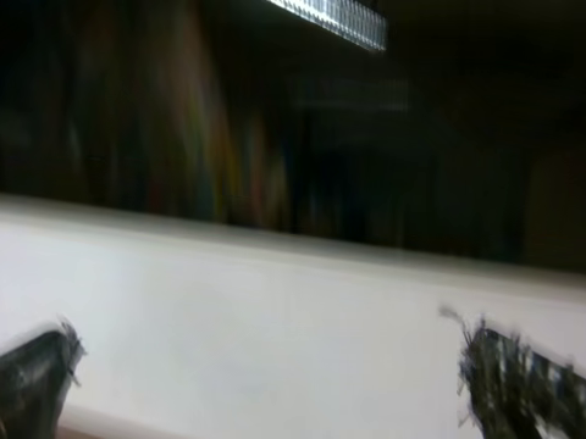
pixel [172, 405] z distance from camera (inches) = 27.1
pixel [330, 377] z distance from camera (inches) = 25.7
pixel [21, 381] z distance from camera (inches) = 2.7
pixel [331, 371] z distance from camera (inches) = 25.7
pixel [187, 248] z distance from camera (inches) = 27.5
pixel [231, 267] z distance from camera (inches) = 26.9
